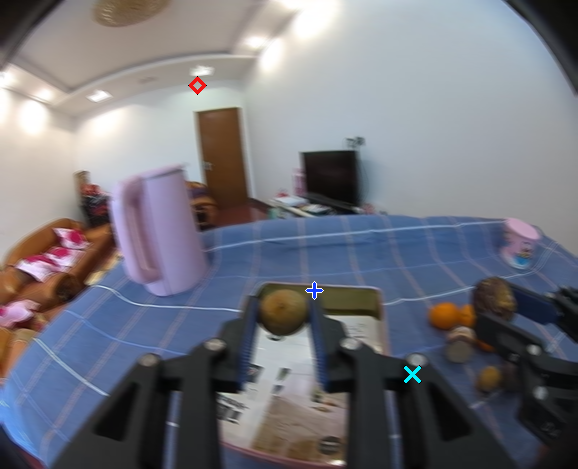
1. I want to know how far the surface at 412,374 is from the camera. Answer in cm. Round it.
~6 cm
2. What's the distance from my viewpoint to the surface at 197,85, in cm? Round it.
~325 cm
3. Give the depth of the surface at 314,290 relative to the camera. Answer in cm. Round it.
~27 cm
